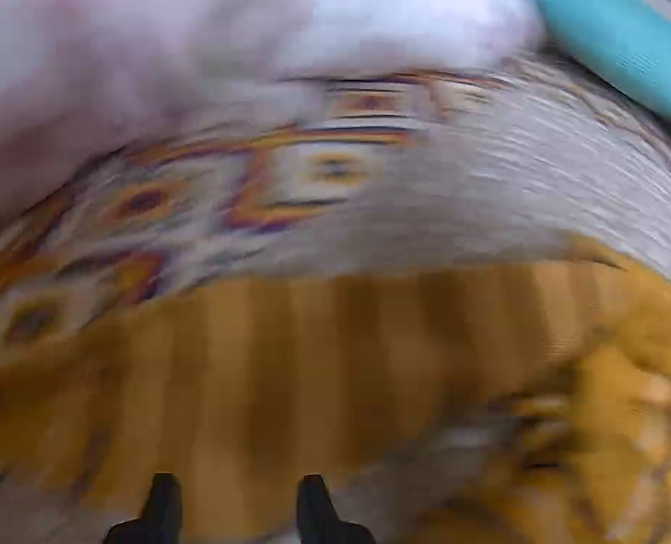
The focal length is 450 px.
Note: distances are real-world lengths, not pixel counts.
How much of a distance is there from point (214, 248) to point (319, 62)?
0.203 metres

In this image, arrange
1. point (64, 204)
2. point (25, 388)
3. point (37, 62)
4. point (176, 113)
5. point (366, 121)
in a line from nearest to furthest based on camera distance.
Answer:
1. point (25, 388)
2. point (37, 62)
3. point (64, 204)
4. point (176, 113)
5. point (366, 121)

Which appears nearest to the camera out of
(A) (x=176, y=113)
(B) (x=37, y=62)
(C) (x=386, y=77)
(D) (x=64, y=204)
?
(B) (x=37, y=62)

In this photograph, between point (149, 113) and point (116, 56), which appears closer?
point (116, 56)

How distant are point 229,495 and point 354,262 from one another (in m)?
0.140

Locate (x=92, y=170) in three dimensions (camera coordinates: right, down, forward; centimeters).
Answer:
(-19.0, -9.2, 32.2)

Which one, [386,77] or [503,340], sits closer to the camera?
[503,340]

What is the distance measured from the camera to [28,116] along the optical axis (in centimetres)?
22.8

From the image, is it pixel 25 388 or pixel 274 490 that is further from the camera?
pixel 25 388

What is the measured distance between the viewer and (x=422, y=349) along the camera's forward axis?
0.595ft

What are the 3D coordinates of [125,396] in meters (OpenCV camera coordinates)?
(-0.093, 0.054, 0.177)

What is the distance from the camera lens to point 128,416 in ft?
0.562

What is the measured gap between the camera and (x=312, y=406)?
0.174 metres

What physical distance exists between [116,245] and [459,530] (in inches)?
9.55

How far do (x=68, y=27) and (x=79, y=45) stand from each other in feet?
0.053

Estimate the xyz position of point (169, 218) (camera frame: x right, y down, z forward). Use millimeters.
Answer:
(-104, -37, 273)

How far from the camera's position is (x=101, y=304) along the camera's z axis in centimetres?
21.9

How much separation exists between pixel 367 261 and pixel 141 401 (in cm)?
13.9

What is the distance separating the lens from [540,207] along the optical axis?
310 mm

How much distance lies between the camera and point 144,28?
0.778ft

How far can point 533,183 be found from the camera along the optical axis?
0.333 metres

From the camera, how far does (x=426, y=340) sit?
183 mm

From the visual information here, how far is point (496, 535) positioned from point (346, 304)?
114 mm
